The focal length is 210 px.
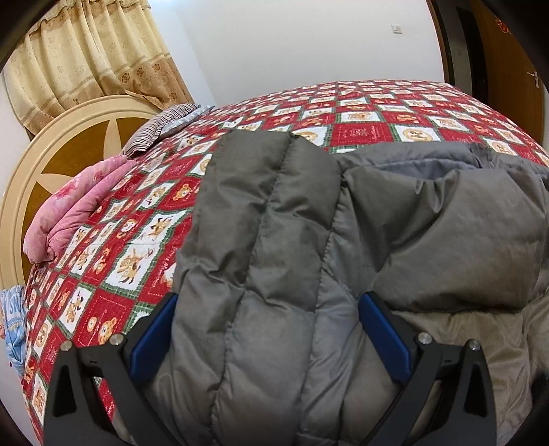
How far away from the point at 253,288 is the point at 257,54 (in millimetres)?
2241

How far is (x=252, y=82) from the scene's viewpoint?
1727 mm

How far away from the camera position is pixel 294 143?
0.114 m

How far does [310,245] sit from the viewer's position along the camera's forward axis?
0.098 m

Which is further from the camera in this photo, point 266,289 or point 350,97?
point 350,97

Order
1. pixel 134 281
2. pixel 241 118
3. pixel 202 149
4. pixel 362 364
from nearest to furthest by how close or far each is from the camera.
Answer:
pixel 362 364 → pixel 134 281 → pixel 202 149 → pixel 241 118

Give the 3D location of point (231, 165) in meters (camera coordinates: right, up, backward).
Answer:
(-0.020, 0.037, -0.110)

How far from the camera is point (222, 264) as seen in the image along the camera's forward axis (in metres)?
0.091

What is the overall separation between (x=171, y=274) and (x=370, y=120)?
15.79 inches

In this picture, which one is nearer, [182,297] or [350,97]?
[182,297]

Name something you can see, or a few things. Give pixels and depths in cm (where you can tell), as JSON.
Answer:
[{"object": "red patchwork cover", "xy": [144, 219], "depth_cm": 31.2}, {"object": "round wooden headboard", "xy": [69, 137]}, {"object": "striped pillow", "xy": [161, 126], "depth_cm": 100.4}, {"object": "pink folded quilt", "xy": [79, 205]}]

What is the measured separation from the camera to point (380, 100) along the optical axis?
1.401 ft

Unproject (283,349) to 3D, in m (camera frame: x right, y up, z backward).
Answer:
(0.006, -0.046, -0.074)

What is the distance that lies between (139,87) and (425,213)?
1.832 meters

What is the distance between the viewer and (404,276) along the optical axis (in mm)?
89

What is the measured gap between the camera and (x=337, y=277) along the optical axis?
0.099 m

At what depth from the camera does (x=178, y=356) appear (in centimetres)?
7.2

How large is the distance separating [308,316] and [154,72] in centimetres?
190.7
